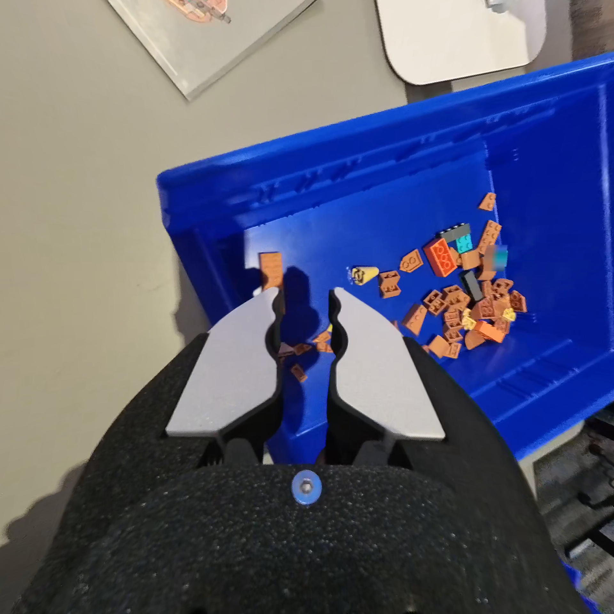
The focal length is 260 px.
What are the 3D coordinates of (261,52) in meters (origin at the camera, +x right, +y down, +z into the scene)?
(-0.032, -0.180, 0.182)

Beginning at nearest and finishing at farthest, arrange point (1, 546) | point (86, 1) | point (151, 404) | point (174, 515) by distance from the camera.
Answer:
point (174, 515) < point (151, 404) < point (86, 1) < point (1, 546)

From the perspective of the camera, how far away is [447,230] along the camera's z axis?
236 mm

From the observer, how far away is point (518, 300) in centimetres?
26.6

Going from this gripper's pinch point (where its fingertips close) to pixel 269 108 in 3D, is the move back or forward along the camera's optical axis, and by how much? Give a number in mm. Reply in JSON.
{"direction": "forward", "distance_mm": 45}

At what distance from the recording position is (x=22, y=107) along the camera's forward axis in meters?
0.154

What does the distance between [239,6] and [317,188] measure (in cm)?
13.8

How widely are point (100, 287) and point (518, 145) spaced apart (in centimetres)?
34.7

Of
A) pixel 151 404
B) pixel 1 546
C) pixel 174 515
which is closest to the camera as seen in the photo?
pixel 174 515

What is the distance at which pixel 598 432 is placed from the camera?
160.4cm

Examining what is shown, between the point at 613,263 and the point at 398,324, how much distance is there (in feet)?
0.532

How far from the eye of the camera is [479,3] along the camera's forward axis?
0.215m

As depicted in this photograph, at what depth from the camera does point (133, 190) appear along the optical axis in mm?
175

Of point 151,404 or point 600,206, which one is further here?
point 600,206

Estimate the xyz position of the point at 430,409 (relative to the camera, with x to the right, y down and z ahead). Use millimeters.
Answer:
(33, 28, 70)

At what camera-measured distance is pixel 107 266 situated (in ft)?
0.582

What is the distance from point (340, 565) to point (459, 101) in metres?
0.164

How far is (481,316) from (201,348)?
261 millimetres

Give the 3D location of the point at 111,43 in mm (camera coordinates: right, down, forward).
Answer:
(-121, -163, 160)

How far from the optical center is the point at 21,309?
0.551 feet

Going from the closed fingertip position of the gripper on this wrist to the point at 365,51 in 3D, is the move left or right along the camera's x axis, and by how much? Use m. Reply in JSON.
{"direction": "right", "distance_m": 0.046}

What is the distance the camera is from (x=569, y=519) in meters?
1.842

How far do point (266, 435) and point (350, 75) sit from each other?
255 mm

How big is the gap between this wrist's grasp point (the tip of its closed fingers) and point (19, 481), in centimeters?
24.5

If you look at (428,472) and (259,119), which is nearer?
(428,472)

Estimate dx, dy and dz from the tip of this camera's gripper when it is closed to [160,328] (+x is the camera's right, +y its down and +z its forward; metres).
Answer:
(-0.109, 0.024, 0.048)
